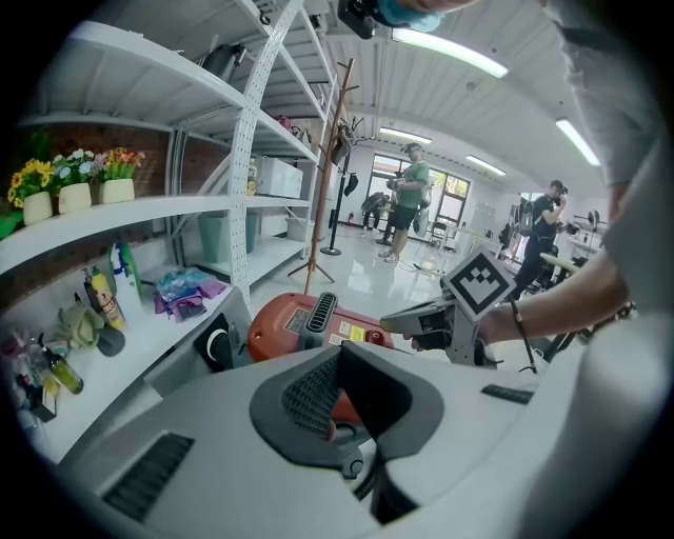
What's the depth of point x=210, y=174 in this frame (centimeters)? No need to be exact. It's 91 cm away.
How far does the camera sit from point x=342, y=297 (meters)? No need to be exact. About 1.15 m from the camera.
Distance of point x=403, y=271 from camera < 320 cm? yes
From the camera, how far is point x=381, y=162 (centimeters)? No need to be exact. Approximately 420 cm.
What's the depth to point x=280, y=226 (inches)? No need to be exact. Roughly 87 in from the viewpoint.
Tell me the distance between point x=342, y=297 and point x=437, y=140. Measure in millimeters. Looks like 4541 mm.
